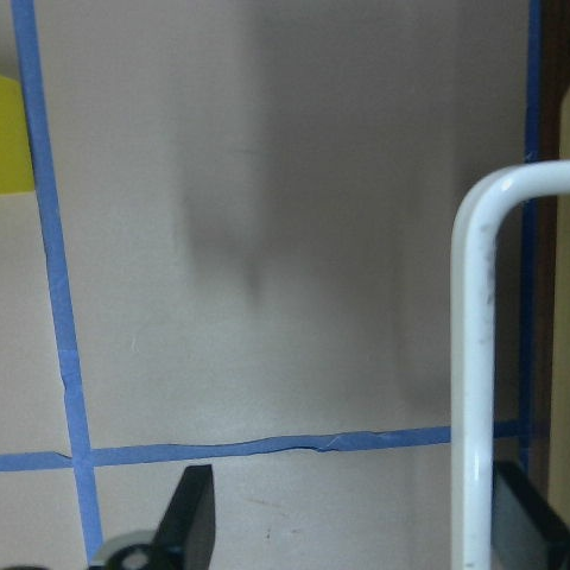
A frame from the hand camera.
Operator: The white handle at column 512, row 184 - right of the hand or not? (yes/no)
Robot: Yes.
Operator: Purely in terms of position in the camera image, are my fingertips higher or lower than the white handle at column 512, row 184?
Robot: Lower.
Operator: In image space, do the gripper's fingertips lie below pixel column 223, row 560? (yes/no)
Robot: No.
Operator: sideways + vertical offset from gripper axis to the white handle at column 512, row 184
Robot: 49mm right, 87mm up.
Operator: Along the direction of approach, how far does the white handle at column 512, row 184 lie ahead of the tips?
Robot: Around 11mm.
